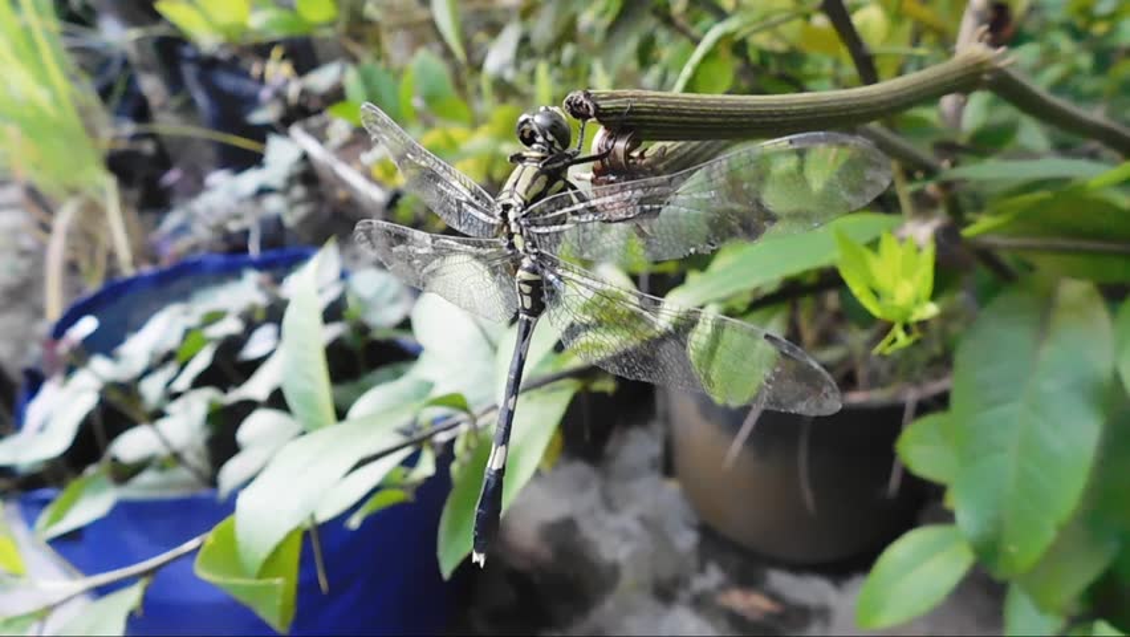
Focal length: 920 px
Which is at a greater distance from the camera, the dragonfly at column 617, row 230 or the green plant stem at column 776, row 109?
The dragonfly is the more distant one.
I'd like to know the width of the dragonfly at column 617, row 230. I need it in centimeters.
Maybe 7.4 cm.
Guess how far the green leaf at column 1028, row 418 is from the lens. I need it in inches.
It's 6.1 in away.
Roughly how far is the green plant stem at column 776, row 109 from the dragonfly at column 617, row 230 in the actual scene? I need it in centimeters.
Estimated: 3.9 cm.
